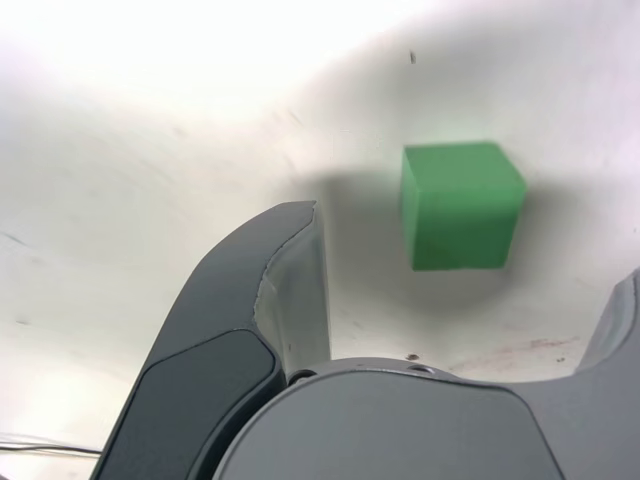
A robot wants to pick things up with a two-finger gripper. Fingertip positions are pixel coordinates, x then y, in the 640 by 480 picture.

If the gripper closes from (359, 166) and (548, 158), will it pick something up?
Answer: Yes

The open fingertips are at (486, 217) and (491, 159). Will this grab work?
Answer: No

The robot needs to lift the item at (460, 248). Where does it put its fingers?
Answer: [[359, 190], [529, 220]]

